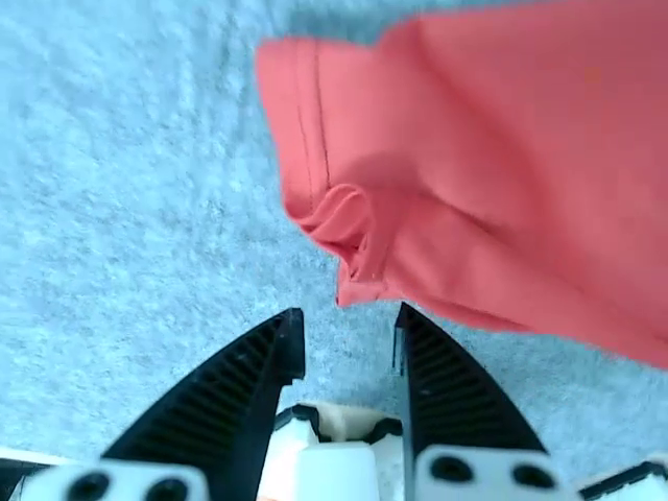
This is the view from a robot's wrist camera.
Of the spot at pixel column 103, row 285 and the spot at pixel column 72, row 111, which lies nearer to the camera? the spot at pixel column 72, row 111
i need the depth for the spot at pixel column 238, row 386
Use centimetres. 10.1 cm
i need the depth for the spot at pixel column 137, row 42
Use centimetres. 15.9 cm
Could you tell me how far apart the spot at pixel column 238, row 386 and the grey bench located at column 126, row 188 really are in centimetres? 12.0 cm
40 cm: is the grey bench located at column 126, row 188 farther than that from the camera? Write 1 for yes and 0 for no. 0
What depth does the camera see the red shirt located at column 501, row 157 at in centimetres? 17.1 cm
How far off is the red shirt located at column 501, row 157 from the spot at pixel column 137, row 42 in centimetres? 13.2 cm
